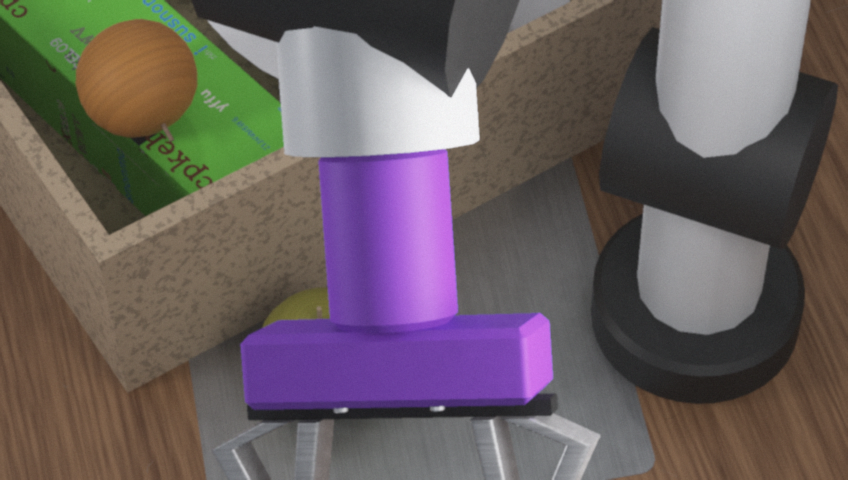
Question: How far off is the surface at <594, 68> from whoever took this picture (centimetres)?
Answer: About 132 cm.

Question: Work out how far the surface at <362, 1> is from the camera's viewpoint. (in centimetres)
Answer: I'd estimate 77 cm.

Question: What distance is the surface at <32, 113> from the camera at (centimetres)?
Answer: The camera is 139 cm from the surface at <32, 113>.

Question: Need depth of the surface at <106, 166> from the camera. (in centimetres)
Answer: Roughly 135 cm.

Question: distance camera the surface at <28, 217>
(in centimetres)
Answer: 130 cm or so.

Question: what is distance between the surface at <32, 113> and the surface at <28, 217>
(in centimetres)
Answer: 11 cm

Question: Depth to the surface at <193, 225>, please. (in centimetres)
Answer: 121 cm from the camera.

